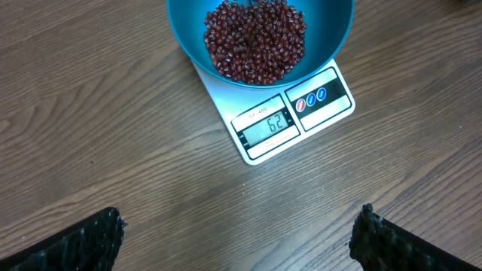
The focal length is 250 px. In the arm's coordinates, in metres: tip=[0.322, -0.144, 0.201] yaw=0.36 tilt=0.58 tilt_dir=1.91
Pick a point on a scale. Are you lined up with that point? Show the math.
Scale: pixel (325, 93)
Where the gripper would land: (239, 184)
Offset right in the image ≈ 0.103 m
Offset up in the image ≈ 0.109 m
Image right, in the arm's axes = (cos(yaw), sin(yaw)) = (cos(0.36), sin(0.36)) = (0.936, 0.352)
Image up, in the arm's axes = (-sin(yaw), cos(yaw)) = (-0.352, 0.936)
Move = offset right * image right + offset up * image up = 0.103 * (0.936, 0.352) + 0.109 * (-0.352, 0.936) = (0.058, 0.138) m
Goal = tip + move = (0.322, -0.144) + (0.058, 0.138) = (0.380, -0.006) m
Distance to move = sqrt(0.058^2 + 0.138^2) = 0.150 m
Lined up (within 0.02 m)? 0.150 >= 0.02, so no
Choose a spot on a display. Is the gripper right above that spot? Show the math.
Display: pixel (265, 124)
Where the gripper would land: (239, 184)
Offset right in the image ≈ 0.031 m
Offset up in the image ≈ 0.071 m
Image right, in the arm's axes = (cos(yaw), sin(yaw)) = (cos(0.36), sin(0.36)) = (0.936, 0.352)
Image up, in the arm's axes = (-sin(yaw), cos(yaw)) = (-0.352, 0.936)
Move = offset right * image right + offset up * image up = 0.031 * (0.936, 0.352) + 0.071 * (-0.352, 0.936) = (0.004, 0.077) m
Goal = tip + move = (0.322, -0.144) + (0.004, 0.077) = (0.326, -0.067) m
Distance to move = sqrt(0.004^2 + 0.077^2) = 0.077 m
Lined up (within 0.02 m)? 0.077 >= 0.02, so no
